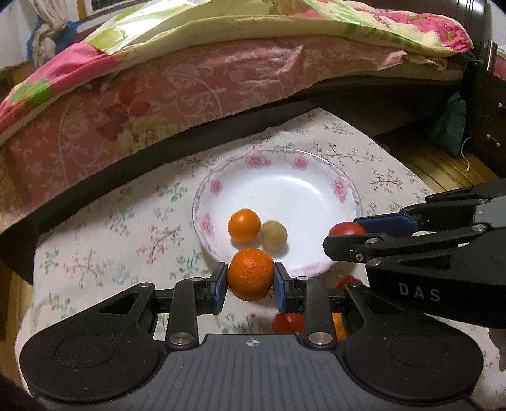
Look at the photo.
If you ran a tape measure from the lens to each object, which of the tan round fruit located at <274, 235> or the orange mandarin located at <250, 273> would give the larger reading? the tan round fruit
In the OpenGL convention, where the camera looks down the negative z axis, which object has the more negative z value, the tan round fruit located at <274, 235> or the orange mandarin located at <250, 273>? the tan round fruit
